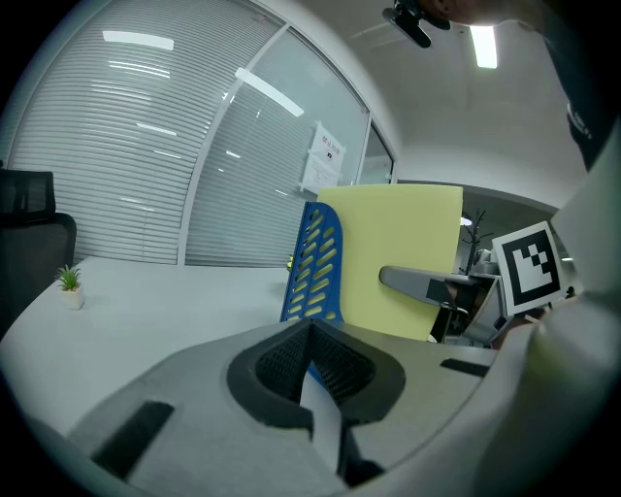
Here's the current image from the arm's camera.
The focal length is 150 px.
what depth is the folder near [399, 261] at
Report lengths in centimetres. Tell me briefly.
Roughly 15.6 cm from the viewpoint.
